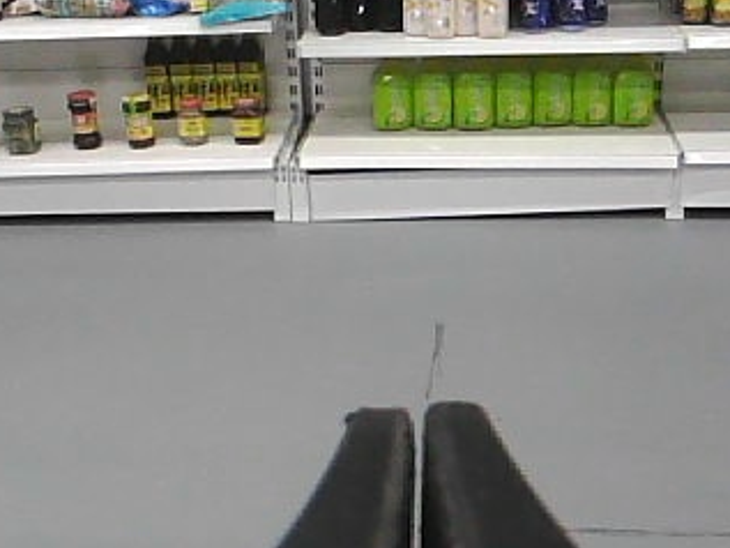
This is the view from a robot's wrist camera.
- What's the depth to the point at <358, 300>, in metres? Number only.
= 2.34
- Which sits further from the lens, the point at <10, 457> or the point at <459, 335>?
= point at <459, 335>
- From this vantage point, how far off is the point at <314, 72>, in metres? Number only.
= 2.91
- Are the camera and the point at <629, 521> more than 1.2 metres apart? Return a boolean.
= True
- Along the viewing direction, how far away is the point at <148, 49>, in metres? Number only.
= 2.85
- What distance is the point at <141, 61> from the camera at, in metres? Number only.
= 2.84
